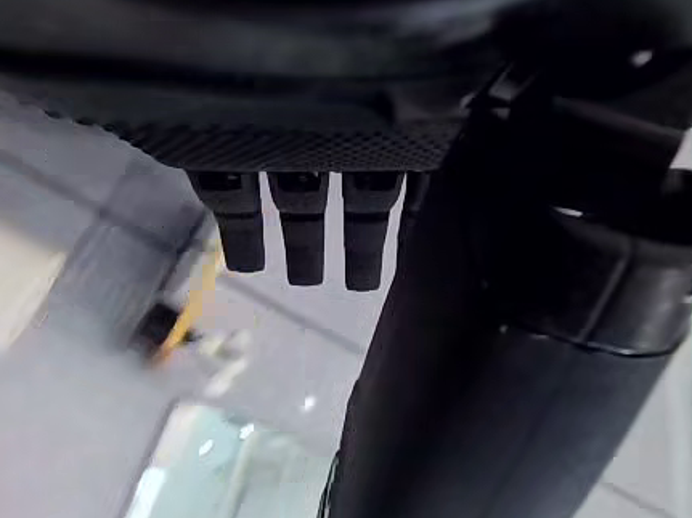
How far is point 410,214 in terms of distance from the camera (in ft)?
0.376

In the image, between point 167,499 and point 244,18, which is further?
point 167,499

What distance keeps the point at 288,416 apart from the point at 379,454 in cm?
78.7

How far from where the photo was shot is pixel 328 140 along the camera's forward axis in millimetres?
74

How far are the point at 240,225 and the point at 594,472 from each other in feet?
0.412

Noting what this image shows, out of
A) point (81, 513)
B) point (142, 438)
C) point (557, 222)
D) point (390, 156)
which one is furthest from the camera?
point (142, 438)

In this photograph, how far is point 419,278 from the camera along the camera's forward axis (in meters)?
0.064

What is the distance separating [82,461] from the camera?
64.3cm

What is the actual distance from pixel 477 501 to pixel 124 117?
0.238 ft

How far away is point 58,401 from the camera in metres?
0.663

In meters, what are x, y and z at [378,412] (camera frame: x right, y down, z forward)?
(0.005, 0.023, 0.072)

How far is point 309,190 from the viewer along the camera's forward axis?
14.1 centimetres

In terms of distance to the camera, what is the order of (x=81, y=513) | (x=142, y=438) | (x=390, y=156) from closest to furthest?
(x=390, y=156), (x=81, y=513), (x=142, y=438)

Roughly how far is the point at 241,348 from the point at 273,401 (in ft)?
0.343

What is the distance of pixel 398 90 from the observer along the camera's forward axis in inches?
2.25

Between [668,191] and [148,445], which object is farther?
[148,445]

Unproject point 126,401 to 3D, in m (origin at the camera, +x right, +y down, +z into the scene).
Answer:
(-0.311, 0.204, 0.703)

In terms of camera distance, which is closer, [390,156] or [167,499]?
[390,156]

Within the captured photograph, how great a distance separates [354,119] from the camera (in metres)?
0.065

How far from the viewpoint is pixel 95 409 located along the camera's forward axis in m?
0.680

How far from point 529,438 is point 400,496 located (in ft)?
0.075

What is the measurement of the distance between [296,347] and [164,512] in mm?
333

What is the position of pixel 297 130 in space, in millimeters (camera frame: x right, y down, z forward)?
(-6, -17, 71)
